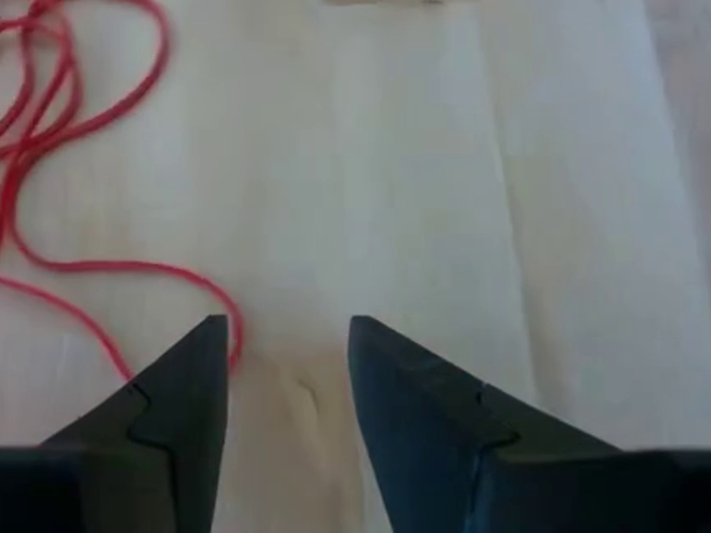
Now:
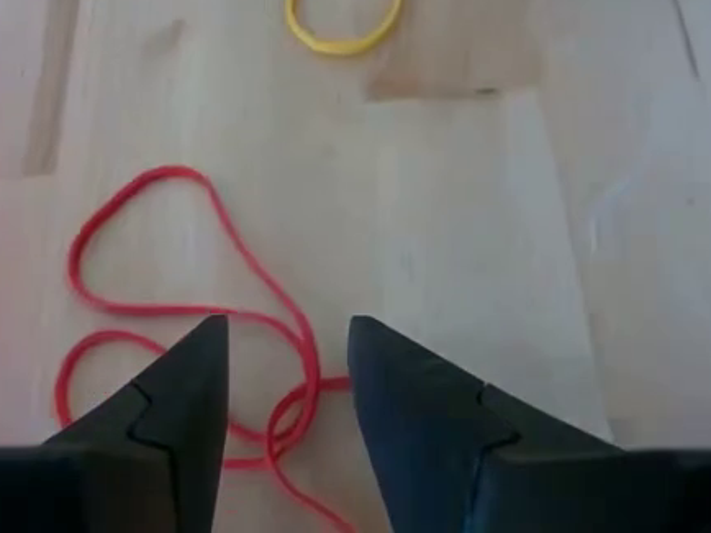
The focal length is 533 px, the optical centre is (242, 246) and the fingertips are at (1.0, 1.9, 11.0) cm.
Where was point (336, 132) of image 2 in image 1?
[296, 36]
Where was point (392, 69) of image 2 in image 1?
out of view
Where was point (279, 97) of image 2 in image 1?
out of view
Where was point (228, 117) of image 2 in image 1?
[191, 12]
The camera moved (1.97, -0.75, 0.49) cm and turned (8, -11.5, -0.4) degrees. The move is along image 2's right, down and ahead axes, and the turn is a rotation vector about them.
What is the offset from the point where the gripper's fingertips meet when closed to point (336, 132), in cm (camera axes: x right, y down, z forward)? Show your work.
Same point in image 1: (296, 36)
Lens distortion: small
With the camera's turn undone = (296, 36) rotated by (-8, 11.5, 0.4) degrees = (404, 112)
Disparity in x = 404 − 336 = 68 px
Pixels from centre = 404 − 242 = 162 px
Depth = (focal length × move right − pixels from centre × move ahead) / disparity = (533 × 1.97 − 162 × 0.49) / 68 = (1050.01 − 79.38) / 68 = 970.63 / 68 = 14.3 cm
Right of the camera = (x − centre x) × depth / focal length = (336 − 242) × 14.3 / 533 = 2.5 cm
Down from the camera = (y − centre y) × depth / focal length = (132 − 246) × 14.3 / 533 = -3.1 cm
Offset = (right, down, depth) − fingertips = (2.5, -3.1, 14.3) − (1.0, 1.9, 11.0) = (1.5, -5.0, 3.3) cm
Between the fingers? no
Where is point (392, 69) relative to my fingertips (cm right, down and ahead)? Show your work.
Same point in image 1: out of view, so can't triangulate
Estimated depth ≈ 14.3 cm
Right of the camera = (x − centre x) × depth / focal length = (392 − 242) × 14.3 / 533 = 4.0 cm
Down from the camera = (y − centre y) × depth / focal length = (69 − 246) × 14.3 / 533 = -4.7 cm
Offset = (right, down, depth) − fingertips = (4.0, -4.7, 14.3) − (1.0, 1.9, 11.0) = (3.0, -6.6, 3.3) cm
Between the fingers? no
